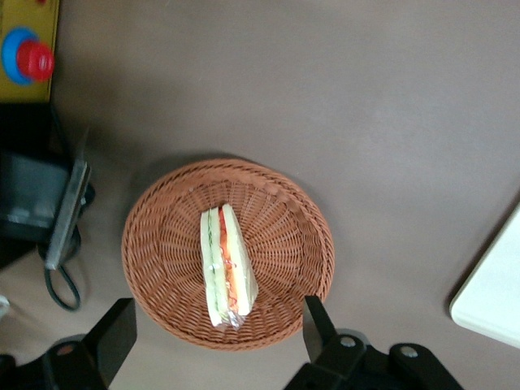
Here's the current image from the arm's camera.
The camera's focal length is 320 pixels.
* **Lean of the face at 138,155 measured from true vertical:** 90°
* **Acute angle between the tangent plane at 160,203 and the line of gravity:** 28°
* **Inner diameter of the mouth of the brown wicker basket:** 273 mm
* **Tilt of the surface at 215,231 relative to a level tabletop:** 50°
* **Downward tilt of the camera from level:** 73°
